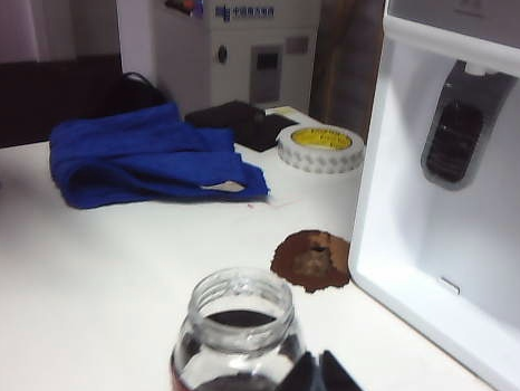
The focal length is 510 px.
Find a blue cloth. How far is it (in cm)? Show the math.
Location: (141, 154)
Opposite edges: (51, 160), (234, 149)
Size in the image = sqrt((234 - 51)^2 + (160 - 149)^2) = 183 px
True size ≈ 19.2 cm
Depth = focal length * true size / size in the image = 510 * 19.2 / 183 = 53.5 cm
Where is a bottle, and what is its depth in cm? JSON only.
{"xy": [238, 346], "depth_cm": 20.2}
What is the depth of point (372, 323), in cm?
39.1
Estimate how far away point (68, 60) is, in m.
3.315
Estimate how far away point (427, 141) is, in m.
0.326
